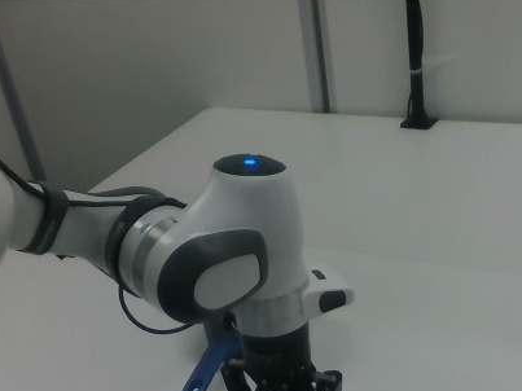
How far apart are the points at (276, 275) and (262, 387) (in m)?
0.164
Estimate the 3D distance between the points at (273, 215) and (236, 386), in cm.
25.1
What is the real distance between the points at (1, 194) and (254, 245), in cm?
23.3
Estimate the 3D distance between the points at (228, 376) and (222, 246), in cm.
24.0
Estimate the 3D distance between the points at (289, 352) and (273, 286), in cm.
8.8
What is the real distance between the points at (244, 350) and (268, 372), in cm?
3.6
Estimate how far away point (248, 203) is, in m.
0.722
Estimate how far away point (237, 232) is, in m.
0.719
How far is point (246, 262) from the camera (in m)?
0.721
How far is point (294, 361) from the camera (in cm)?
83.7
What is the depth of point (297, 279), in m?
0.790
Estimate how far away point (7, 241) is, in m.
0.591
